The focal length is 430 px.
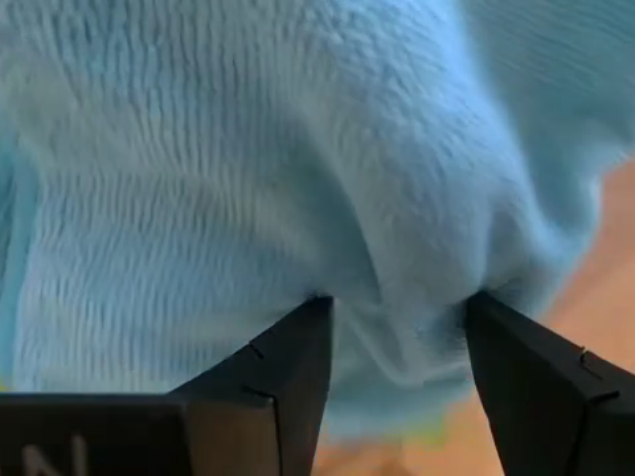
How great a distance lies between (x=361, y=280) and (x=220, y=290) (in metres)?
0.037

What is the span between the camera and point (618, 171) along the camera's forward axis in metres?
0.125

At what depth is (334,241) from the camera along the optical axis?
0.106 meters

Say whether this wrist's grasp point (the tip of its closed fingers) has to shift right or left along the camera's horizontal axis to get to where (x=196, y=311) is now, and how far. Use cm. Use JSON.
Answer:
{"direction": "left", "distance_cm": 5.3}

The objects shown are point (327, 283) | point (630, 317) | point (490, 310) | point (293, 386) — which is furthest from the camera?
point (630, 317)

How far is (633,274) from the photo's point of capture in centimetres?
13.6

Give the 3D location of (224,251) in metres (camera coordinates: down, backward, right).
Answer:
(0.004, -0.112, -0.023)

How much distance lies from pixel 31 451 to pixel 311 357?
0.041 m

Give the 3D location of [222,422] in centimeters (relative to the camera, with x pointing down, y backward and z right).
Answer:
(1.7, -4.1, -0.9)

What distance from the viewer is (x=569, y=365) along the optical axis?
0.062 meters

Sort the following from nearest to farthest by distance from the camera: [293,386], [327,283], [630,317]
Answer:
[293,386], [327,283], [630,317]

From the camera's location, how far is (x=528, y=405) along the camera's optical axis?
0.227 ft

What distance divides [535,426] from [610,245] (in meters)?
0.097

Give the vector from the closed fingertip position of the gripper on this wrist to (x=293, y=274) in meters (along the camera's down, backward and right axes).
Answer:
(-0.011, -0.003, -0.028)

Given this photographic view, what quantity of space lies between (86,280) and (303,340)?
6.8cm

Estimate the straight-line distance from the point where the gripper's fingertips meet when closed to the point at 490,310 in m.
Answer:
0.026

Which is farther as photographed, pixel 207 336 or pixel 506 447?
pixel 207 336

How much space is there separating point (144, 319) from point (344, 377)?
2.24 inches

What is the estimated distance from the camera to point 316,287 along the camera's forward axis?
11.1cm

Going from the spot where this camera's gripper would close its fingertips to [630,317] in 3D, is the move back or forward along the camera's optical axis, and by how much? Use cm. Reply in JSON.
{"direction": "forward", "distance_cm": 3.4}

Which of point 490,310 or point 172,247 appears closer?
point 490,310

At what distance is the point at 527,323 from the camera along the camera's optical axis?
8.0 cm

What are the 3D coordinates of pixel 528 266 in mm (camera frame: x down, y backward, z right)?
(7, -100, 52)

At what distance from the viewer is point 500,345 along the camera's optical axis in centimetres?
7.9

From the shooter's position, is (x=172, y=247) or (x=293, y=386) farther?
(x=172, y=247)

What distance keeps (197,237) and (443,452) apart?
0.473ft

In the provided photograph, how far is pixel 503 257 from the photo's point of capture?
3.91 inches
